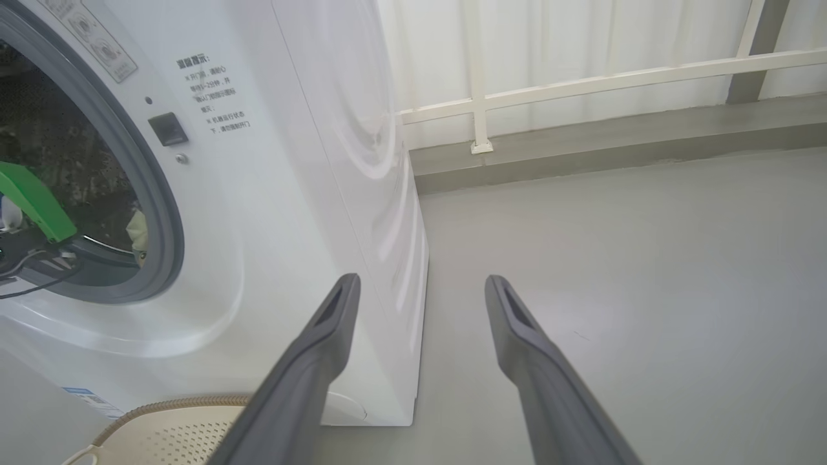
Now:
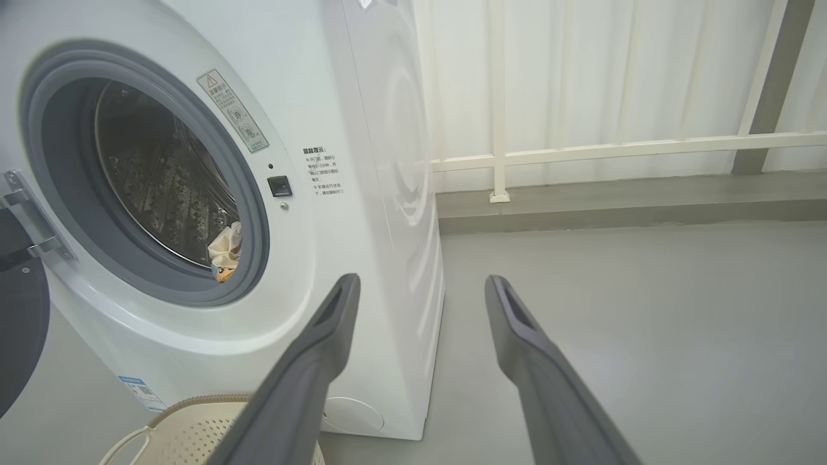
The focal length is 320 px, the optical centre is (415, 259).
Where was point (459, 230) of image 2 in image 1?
[439, 187]
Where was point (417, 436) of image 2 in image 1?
[407, 422]
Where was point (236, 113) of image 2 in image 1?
[82, 24]
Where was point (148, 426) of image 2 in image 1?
[94, 445]
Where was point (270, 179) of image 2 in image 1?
[153, 121]
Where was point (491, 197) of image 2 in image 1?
[472, 148]
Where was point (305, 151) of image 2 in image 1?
[180, 64]
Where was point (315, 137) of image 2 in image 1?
[190, 39]
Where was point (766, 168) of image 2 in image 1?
[762, 95]
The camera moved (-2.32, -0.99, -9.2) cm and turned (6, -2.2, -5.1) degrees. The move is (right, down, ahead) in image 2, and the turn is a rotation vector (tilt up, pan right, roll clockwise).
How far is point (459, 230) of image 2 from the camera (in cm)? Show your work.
Match in image 1: (439, 187)
Lens distortion: small
Without the rotation = (439, 187) rotated by (-6, 2.2, 5.1) degrees = (456, 224)
Disparity in y = 224 - 230 = -6 px, too small to triangulate
Estimated depth ≈ 121.6 cm
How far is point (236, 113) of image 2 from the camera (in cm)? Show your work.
Match in image 1: (82, 24)
Lens distortion: too large to triangulate
Estimated depth ≈ 31.5 cm
